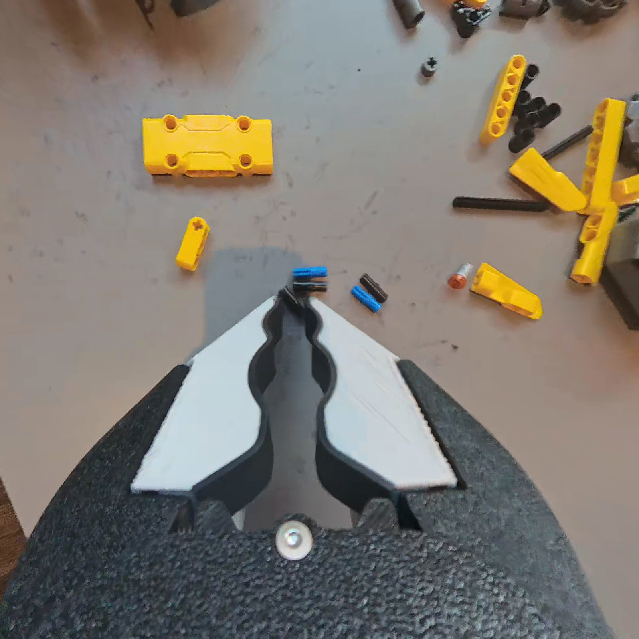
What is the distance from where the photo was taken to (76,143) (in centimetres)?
14.2

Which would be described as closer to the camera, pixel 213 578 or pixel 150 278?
pixel 213 578

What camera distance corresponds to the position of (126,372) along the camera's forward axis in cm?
14.3

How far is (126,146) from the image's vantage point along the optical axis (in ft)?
0.478

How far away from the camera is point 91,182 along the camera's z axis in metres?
0.143

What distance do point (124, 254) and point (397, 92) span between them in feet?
0.496

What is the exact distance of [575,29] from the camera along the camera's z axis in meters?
0.178

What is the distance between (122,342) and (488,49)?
0.744 ft

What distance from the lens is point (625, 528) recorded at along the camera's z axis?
175 mm

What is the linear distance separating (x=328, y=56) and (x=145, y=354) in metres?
0.166

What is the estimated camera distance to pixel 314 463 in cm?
15.5

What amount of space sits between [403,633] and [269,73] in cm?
19.7

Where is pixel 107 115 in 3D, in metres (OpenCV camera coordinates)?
(-0.098, -0.092, 0.145)

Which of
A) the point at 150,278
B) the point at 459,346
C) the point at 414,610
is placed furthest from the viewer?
the point at 459,346

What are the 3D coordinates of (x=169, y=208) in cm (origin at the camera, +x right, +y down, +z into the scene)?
(-7.1, -5.1, 14.8)

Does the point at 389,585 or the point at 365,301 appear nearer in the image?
the point at 389,585

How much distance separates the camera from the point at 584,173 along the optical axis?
17.7 cm

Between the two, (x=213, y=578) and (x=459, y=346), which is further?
(x=459, y=346)

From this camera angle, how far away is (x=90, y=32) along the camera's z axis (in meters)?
0.144

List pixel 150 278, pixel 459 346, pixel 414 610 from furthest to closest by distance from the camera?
pixel 459 346, pixel 150 278, pixel 414 610

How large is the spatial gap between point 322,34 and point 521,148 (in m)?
0.110

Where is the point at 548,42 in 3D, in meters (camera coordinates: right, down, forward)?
(0.111, -0.136, 0.176)

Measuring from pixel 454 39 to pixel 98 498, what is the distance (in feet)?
0.751
